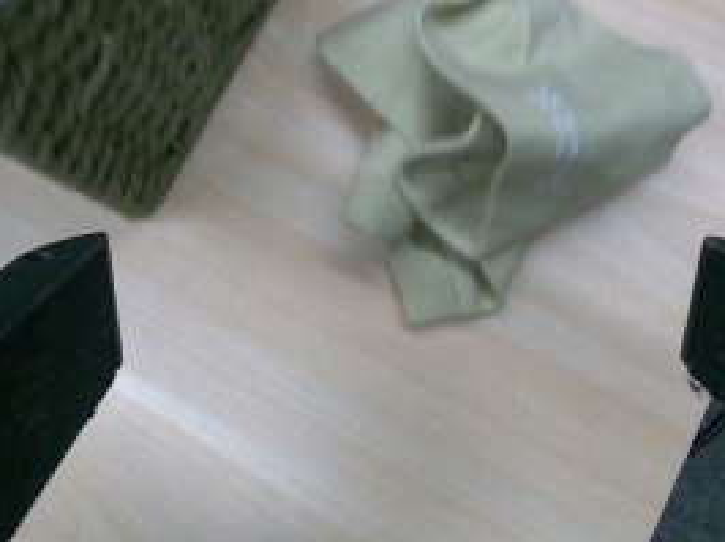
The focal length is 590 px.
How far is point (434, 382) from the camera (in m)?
0.201
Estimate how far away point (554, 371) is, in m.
0.199
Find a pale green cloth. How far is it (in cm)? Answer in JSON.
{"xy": [535, 110], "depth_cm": 17.8}
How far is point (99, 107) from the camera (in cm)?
16.0
